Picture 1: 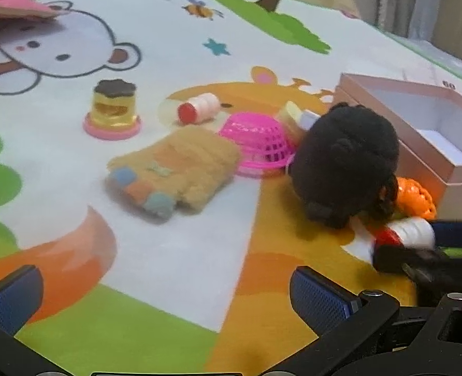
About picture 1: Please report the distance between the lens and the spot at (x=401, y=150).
about 31.8 cm
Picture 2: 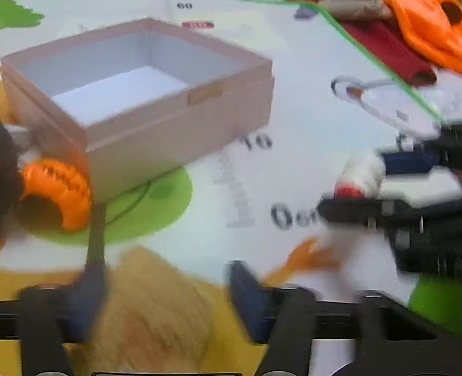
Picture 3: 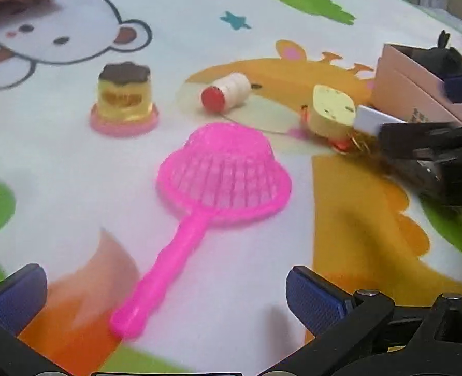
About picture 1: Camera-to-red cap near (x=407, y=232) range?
about 21.8 cm
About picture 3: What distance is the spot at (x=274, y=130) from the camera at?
about 30.3 cm
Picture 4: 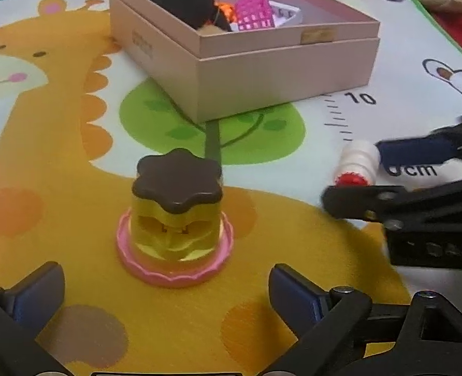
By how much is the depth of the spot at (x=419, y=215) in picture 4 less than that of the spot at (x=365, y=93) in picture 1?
21.6 cm
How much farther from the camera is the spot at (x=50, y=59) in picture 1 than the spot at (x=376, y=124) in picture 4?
10.5 cm
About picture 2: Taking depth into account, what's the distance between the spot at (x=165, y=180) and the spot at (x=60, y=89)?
about 19.5 cm
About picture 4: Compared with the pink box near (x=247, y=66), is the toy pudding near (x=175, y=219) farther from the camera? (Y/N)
N
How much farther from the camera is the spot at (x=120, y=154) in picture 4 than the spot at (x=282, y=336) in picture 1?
4.0 cm
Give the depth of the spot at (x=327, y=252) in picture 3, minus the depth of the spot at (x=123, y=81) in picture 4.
-10.1 cm
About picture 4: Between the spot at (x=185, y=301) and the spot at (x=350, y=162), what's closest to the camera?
the spot at (x=185, y=301)
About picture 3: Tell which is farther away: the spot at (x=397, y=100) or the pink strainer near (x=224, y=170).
the spot at (x=397, y=100)
